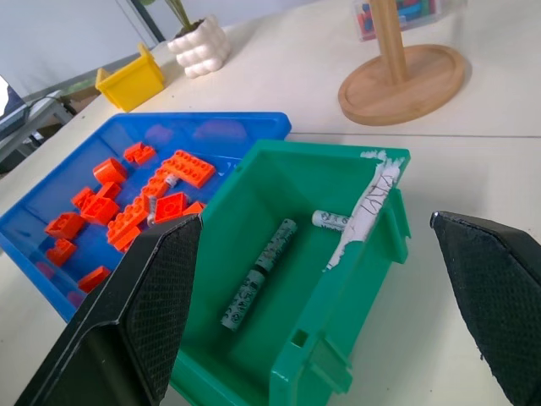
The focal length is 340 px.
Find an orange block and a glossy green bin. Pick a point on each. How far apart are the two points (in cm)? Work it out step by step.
Orange block: pixel (66, 226), depth ≈ 41.7 cm
Glossy green bin: pixel (284, 359), depth ≈ 14.0 cm
Difference across the image ≈ 26.3 cm
Depth difference = 41.7 - 14.0 = 27.7 cm
Distance = √(difference across the image² + depth difference²) = √(26.3² + 27.7²) = 38.2 cm
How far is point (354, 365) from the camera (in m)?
0.187
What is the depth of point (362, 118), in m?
0.330
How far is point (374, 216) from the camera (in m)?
0.167
